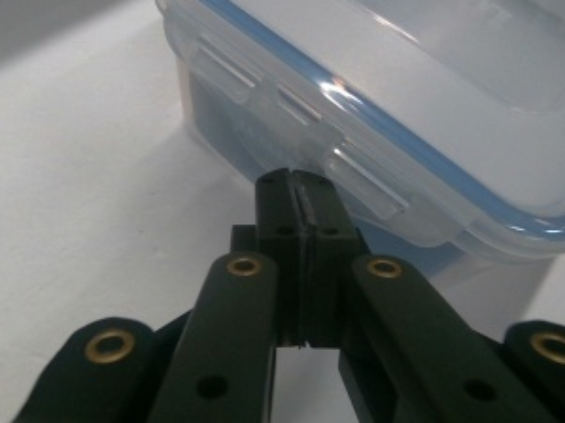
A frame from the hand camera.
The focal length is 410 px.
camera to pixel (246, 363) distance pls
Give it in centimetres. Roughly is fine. 5 cm
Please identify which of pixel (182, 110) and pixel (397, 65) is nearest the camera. pixel (182, 110)
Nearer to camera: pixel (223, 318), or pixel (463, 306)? pixel (223, 318)
